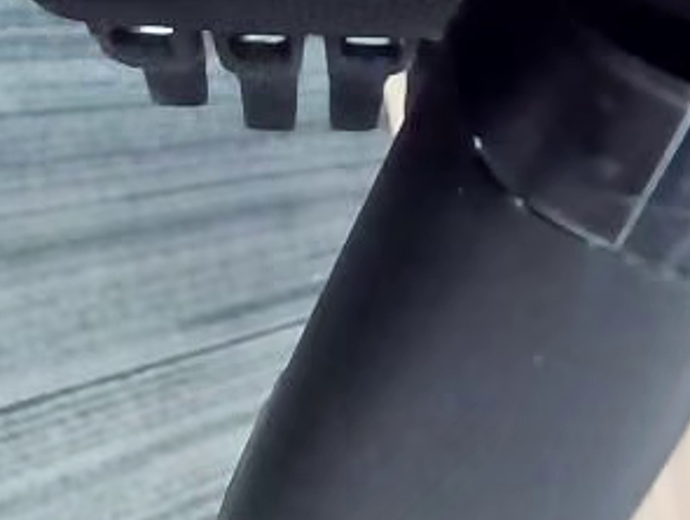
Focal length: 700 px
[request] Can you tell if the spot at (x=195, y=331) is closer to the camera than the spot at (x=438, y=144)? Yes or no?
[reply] no
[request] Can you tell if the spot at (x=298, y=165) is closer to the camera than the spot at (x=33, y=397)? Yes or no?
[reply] no
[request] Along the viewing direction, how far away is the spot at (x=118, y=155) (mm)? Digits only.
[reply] 502
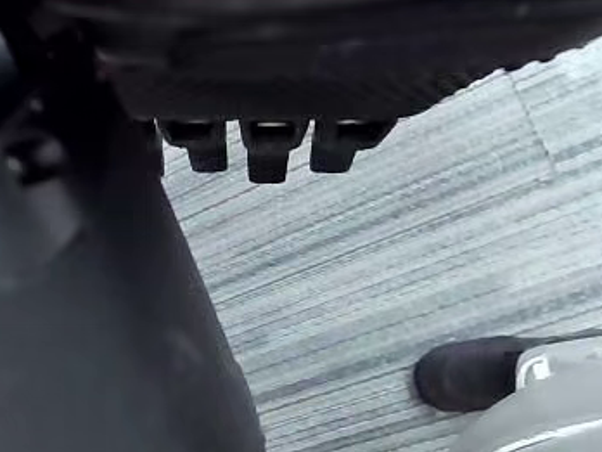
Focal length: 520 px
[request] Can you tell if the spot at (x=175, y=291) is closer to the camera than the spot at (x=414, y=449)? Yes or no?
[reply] yes
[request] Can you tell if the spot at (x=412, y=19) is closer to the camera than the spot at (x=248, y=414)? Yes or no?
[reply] yes
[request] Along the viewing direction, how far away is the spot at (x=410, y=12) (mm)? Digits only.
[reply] 56
